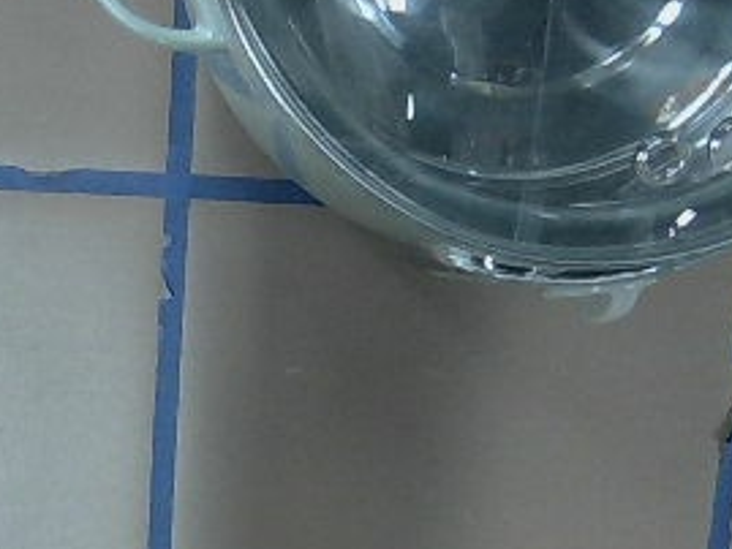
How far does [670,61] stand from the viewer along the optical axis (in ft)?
1.558

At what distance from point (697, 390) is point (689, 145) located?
0.136m

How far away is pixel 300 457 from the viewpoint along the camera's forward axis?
1.729 feet

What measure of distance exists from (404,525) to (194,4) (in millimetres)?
250

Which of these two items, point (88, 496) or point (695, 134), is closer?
point (695, 134)

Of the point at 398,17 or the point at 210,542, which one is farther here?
the point at 210,542

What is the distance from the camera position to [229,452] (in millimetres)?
522

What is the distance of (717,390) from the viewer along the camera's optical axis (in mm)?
548

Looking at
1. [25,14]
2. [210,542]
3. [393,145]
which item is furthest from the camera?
[210,542]

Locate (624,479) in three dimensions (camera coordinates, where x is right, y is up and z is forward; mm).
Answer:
(108, -87, 548)

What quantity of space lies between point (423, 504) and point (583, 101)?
17.9 centimetres

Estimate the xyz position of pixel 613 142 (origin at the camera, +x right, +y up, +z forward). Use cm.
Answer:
(8.8, 4.7, 47.3)

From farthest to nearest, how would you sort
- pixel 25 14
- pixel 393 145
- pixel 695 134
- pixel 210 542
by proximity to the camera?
pixel 210 542 > pixel 25 14 > pixel 695 134 > pixel 393 145

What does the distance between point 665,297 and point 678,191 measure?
130 millimetres

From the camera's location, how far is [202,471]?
0.522 meters

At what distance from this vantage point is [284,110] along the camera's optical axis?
374mm

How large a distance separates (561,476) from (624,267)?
0.557ft

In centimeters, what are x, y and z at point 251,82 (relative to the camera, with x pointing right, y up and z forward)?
(-3.4, 5.7, 38.4)

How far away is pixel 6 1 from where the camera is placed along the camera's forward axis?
0.487 meters

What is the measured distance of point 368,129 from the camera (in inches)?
15.10

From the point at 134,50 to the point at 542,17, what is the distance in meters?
0.154

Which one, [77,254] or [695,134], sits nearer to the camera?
[695,134]

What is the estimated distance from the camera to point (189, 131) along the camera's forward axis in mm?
504
